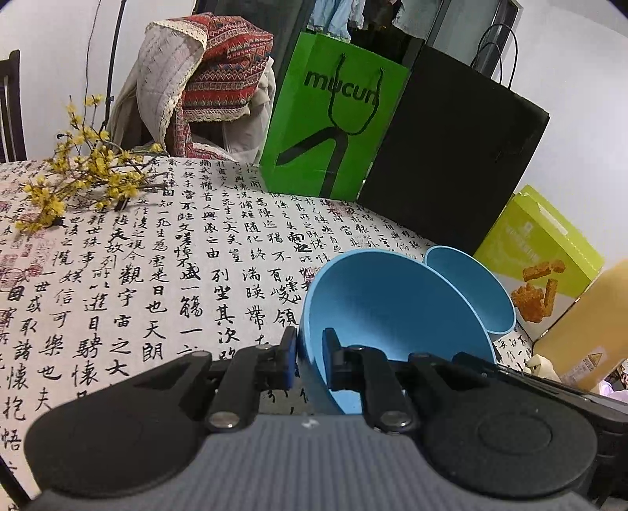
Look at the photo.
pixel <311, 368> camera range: 13.1 centimeters
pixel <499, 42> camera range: 163.6 centimeters
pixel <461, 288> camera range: 39.6 centimeters
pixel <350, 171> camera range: 51.1 centimeters
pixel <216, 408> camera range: 6.3 centimeters
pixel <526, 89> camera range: 182.0 centimeters
